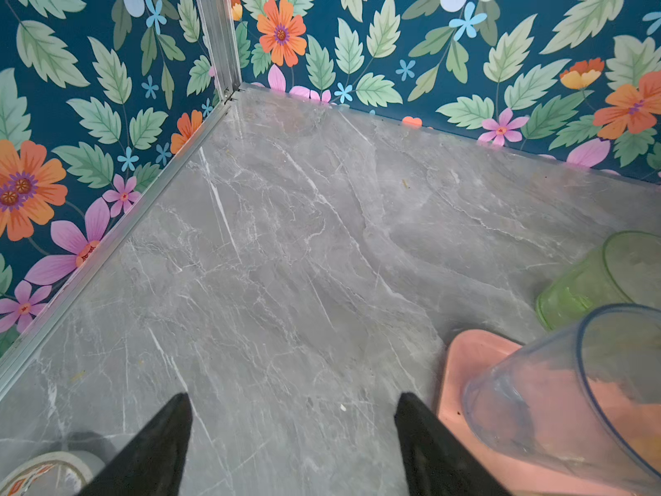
Q: From the camera, how far is the spot at pixel (236, 461)? Answer in meters.
A: 0.225 meters
Q: What's the distance from my viewpoint to the spot at pixel (193, 146)? Answer in meters.
A: 0.412 meters
Q: If you measured from the camera, how much farther would the spot at pixel (419, 24) be than the spot at pixel (95, 351)? Answer in meters.
A: 0.151 meters
Q: How far does the camera sit from the spot at pixel (610, 265)? Answer in meters.
A: 0.278 meters
Q: How far away from the viewer does the spot at pixel (124, 284) sit? Answer in meters.
A: 0.286 meters
Q: Length of the straight line joining the spot at pixel (124, 284) and the spot at pixel (236, 461)? Answer in meters.
A: 0.209 meters
